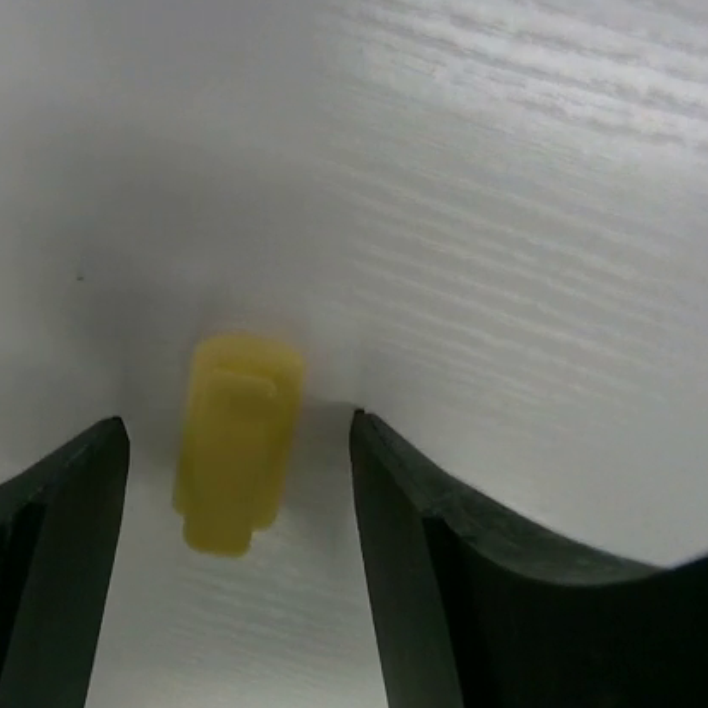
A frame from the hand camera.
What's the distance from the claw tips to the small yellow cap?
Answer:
That's about 10 mm.
